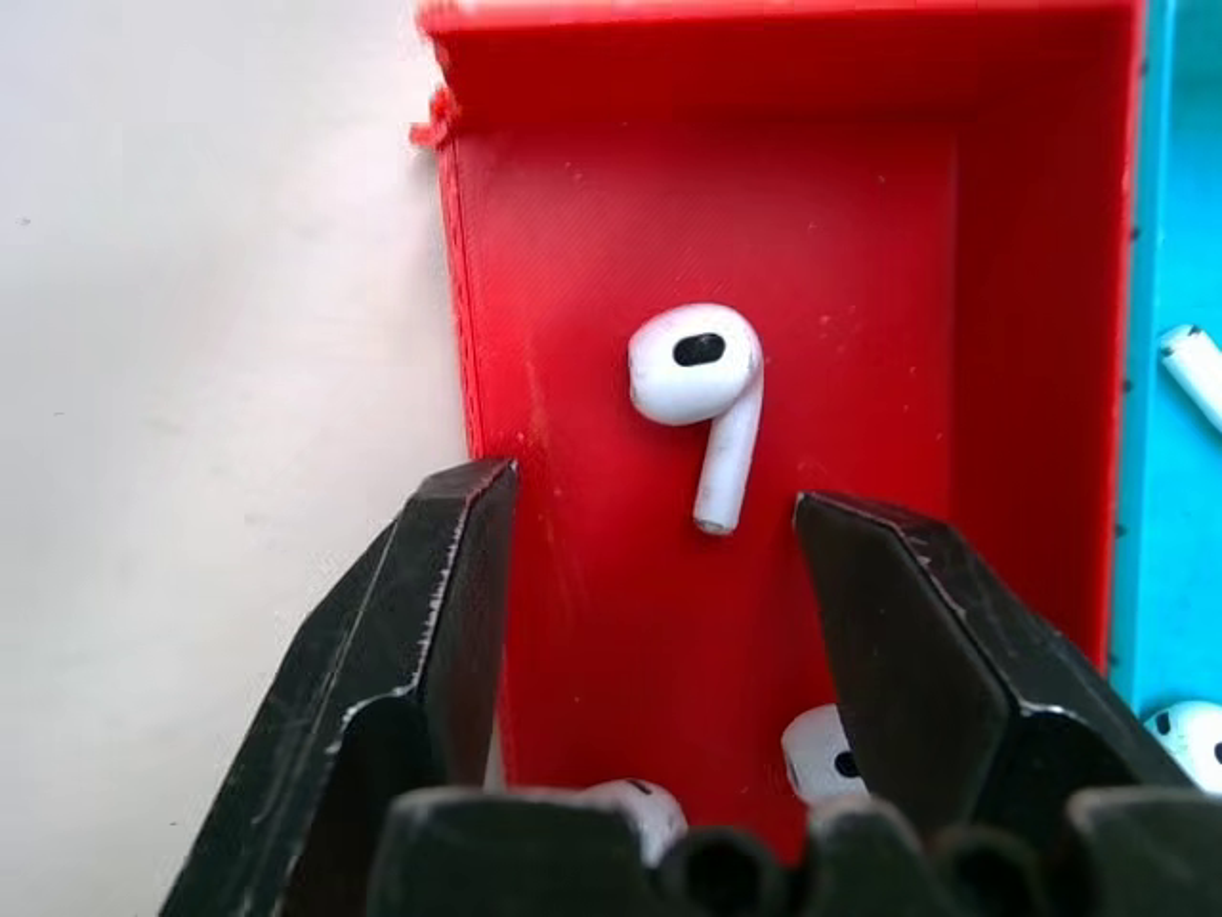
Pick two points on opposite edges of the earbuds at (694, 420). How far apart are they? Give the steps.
Real span ≈ 1.4 cm
Opposite edges: (652, 420), (758, 420)
Span in the image = 758 − 652 = 106 px
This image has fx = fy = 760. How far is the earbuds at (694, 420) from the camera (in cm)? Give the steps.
Depth = focal length × real span ÷ span in the image = 760 × 1.4 ÷ 106 = 10.0 cm
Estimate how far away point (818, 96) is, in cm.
9.3
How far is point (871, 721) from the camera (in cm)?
8.3
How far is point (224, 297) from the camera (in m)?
0.10
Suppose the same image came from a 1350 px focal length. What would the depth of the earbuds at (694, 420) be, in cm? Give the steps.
Depth = focal length × real span ÷ span in the image = 1350 × 1.4 ÷ 106 = 17.8 cm
